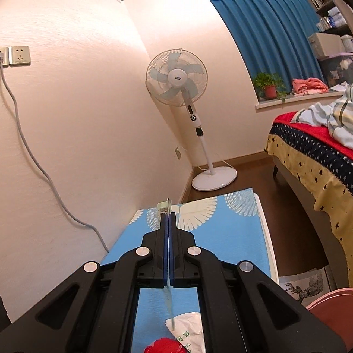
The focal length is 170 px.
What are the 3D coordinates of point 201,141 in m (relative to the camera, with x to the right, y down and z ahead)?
(0.202, -0.275, 1.280)

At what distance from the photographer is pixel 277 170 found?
3.483 ft

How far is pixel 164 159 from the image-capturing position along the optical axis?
1.065 metres

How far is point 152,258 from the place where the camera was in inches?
3.09

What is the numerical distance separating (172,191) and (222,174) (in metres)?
0.501

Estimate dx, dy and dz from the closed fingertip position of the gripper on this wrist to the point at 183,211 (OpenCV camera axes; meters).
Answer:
(0.030, 0.079, 0.423)

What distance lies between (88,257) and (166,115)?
1186mm

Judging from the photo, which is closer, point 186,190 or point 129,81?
point 129,81

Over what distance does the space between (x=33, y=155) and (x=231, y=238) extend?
0.534 m

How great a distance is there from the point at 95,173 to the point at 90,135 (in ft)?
0.444

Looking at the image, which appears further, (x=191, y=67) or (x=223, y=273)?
(x=191, y=67)

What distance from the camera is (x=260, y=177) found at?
118.4cm

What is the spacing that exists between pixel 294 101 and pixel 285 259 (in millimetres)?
1324

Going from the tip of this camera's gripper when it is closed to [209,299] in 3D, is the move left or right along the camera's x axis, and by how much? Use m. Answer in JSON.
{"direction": "right", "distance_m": 0.019}

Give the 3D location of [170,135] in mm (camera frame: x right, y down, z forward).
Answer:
(-43, -312, 1262)

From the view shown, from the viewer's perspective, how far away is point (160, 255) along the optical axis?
0.081m

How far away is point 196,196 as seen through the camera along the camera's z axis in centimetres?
126.5

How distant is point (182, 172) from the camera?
1329 millimetres

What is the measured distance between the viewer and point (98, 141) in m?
0.540

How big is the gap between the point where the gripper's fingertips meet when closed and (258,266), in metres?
0.257

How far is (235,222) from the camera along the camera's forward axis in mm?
418

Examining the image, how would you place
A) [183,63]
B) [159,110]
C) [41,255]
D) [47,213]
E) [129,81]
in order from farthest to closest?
[159,110] > [183,63] > [129,81] > [47,213] > [41,255]

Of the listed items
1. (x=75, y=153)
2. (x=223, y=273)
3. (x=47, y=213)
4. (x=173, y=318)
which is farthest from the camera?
(x=75, y=153)

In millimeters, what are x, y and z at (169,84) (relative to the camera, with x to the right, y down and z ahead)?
(-43, -630, 1027)

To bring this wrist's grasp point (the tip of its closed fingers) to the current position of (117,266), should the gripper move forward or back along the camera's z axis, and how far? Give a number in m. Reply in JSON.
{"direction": "back", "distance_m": 0.063}

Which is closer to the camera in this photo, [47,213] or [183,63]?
[47,213]

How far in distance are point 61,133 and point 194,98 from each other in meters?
0.971
